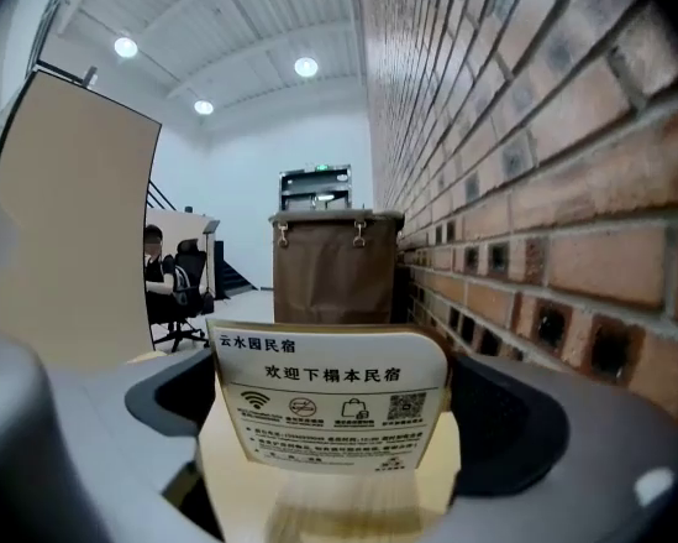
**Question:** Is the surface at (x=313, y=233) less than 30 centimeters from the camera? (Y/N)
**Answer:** N.

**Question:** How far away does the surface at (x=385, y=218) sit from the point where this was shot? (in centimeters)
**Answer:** Roughly 48.7 centimeters.

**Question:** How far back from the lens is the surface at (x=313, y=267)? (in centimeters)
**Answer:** Roughly 51.5 centimeters.

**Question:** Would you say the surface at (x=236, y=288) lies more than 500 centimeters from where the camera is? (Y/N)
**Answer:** N.

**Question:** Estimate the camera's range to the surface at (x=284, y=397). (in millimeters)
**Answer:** Roughly 76 millimeters.

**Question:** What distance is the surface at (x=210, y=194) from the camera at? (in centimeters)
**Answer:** Roughly 431.9 centimeters.

